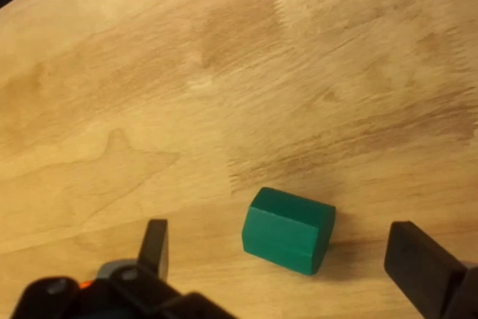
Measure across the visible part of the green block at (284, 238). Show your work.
Real size: about 3.6 cm
Endpoints: (277, 263), (297, 196)
Size in the image = sqrt((297 - 277)^2 + (263 - 196)^2) = 70 px
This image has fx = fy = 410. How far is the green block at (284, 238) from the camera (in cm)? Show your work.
Distance = focal length * real size / size in the image = 410 * 3.6 / 70 = 21.1 cm
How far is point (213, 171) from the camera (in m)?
0.266
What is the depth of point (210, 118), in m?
0.269
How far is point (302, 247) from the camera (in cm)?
19.9
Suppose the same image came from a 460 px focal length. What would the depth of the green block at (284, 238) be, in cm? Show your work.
Distance = focal length * real size / size in the image = 460 * 3.6 / 70 = 23.7 cm
